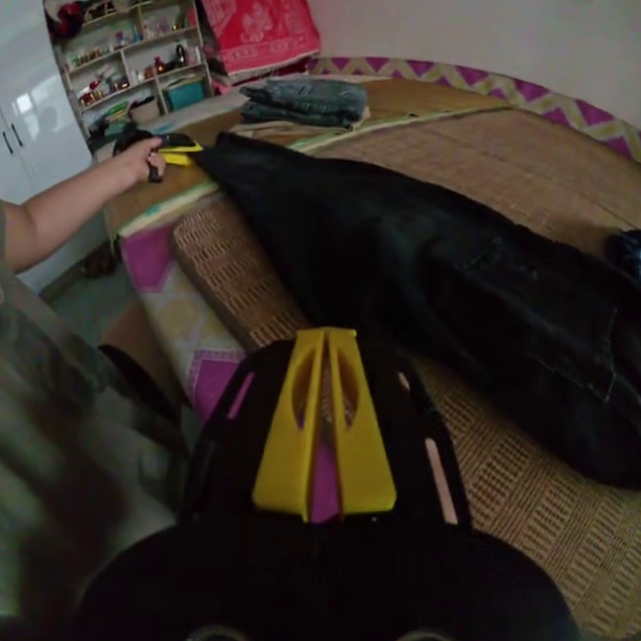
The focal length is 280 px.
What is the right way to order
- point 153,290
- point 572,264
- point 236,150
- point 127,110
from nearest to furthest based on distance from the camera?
point 572,264, point 153,290, point 236,150, point 127,110

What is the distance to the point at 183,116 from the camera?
1532mm

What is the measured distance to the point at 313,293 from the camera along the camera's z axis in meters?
0.343

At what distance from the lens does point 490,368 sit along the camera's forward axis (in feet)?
0.754

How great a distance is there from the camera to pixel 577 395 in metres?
0.180

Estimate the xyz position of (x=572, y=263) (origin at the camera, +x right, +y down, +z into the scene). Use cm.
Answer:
(35.0, -8.4, 30.1)

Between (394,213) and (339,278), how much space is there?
158 millimetres

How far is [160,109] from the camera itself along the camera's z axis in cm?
192.0

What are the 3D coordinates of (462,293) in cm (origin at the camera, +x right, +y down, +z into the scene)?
(15.0, -2.9, 28.0)

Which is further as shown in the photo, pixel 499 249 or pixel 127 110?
pixel 127 110

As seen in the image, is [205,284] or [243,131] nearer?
[205,284]

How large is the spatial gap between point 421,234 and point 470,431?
0.857 ft

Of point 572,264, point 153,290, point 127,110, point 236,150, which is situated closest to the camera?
point 572,264

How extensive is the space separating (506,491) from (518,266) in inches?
10.86

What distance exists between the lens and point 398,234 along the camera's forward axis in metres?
0.364

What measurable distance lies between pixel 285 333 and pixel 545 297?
1.036ft

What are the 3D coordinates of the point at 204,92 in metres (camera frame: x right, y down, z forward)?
(-1.089, -2.116, 2.061)

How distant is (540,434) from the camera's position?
0.656 feet

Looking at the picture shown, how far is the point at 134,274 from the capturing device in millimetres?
467

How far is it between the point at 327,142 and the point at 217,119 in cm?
84.4

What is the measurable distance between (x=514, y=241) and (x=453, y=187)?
0.226 metres

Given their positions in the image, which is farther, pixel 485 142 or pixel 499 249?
pixel 485 142

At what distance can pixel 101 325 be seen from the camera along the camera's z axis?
1.654 m
